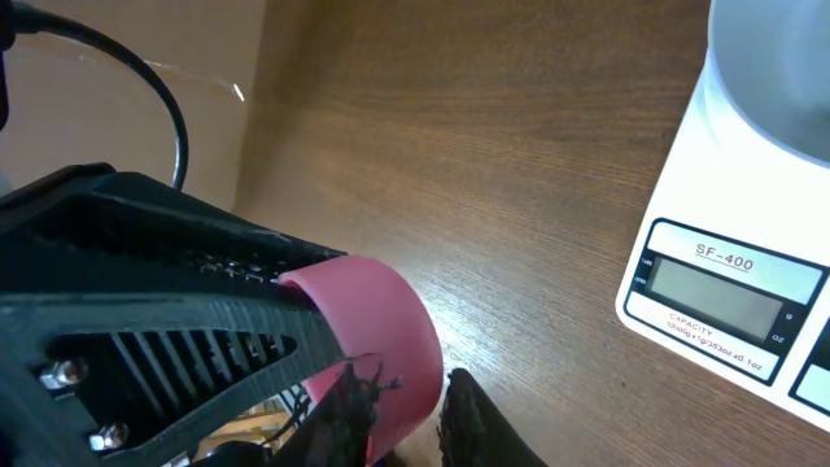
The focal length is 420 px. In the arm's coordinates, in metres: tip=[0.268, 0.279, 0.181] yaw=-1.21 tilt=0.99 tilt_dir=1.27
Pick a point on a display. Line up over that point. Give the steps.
Display: at (720, 292)
Going straight down, the gripper lands at: (427, 384)
Error right in the picture ≈ 0.017 m
Error up in the picture ≈ 0.020 m
Picture right, in the arm's axes = (cos(yaw), sin(yaw)) = (cos(-1.21), sin(-1.21)) = (0.353, -0.936)
Picture up, in the arm's axes = (-sin(yaw), cos(yaw)) = (0.936, 0.353)
Move = error right * picture right + error up * picture up = 0.017 * (0.353, -0.936) + 0.020 * (0.936, 0.353) = (0.025, -0.009) m
New position = tip + move = (0.268, 0.279) + (0.025, -0.009) = (0.293, 0.270) m
Distance to move = sqrt(0.025^2 + (-0.009)^2) = 0.027 m
Lined up to begin with (within 0.02 m)? 0.027 >= 0.02, so no
